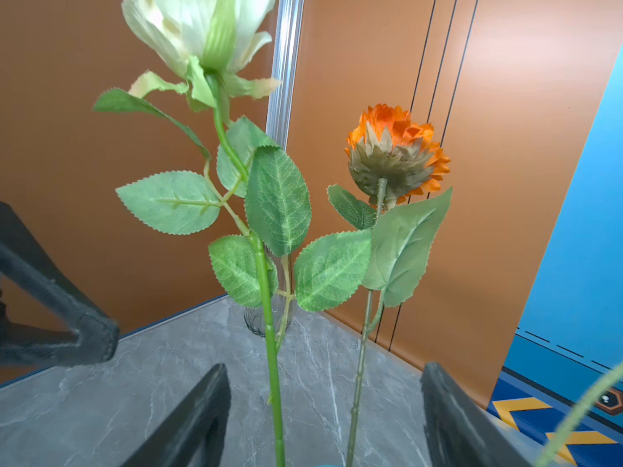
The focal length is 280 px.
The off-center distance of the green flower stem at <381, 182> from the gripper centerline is 0.050m right.
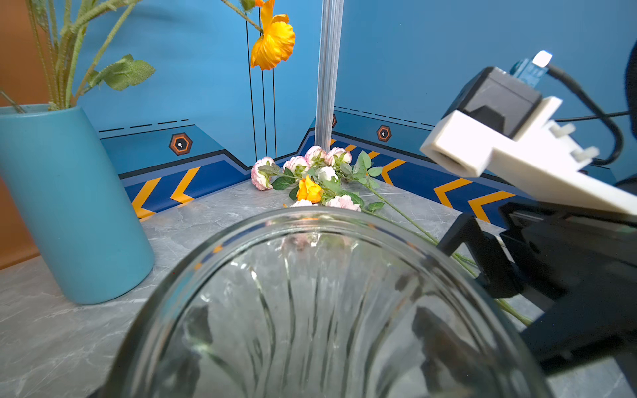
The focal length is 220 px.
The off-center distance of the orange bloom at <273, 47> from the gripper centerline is 0.040m left.
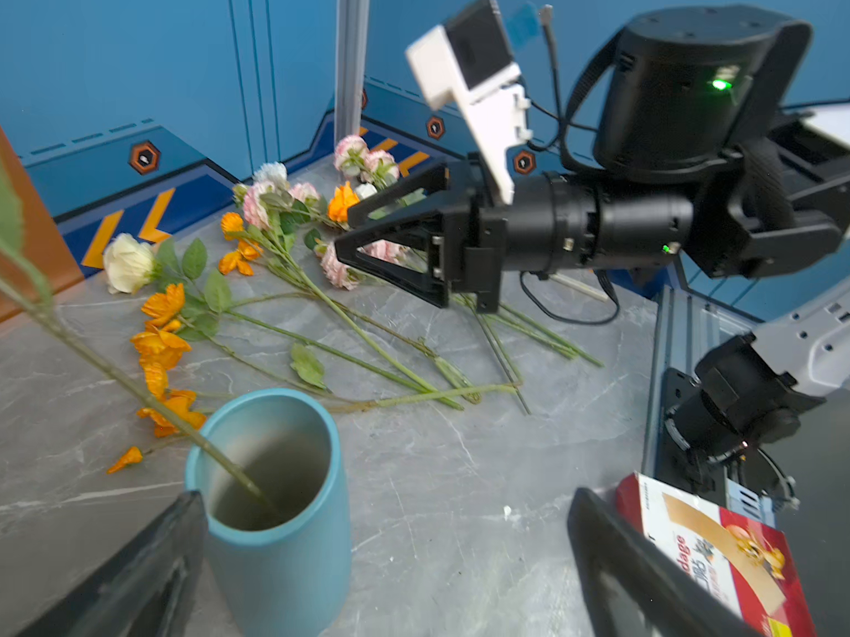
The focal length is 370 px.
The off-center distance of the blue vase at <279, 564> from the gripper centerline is 0.048m left.
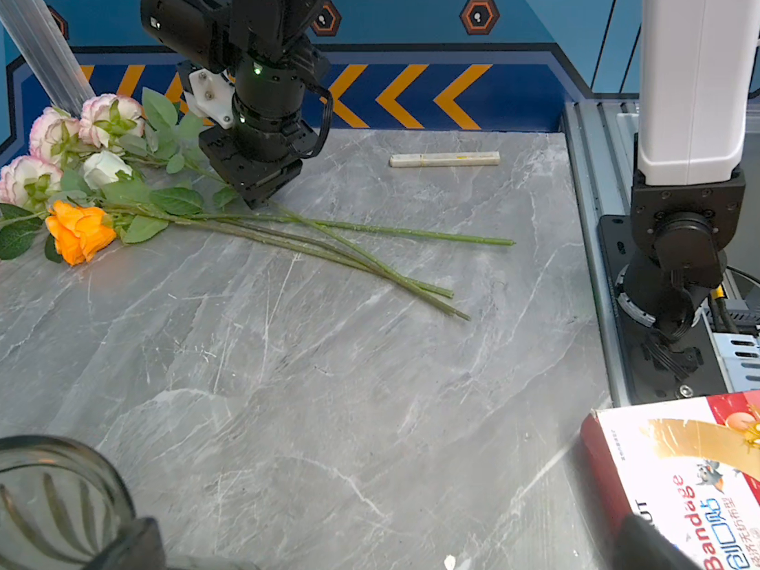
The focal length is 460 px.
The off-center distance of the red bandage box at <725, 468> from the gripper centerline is 0.213m right.
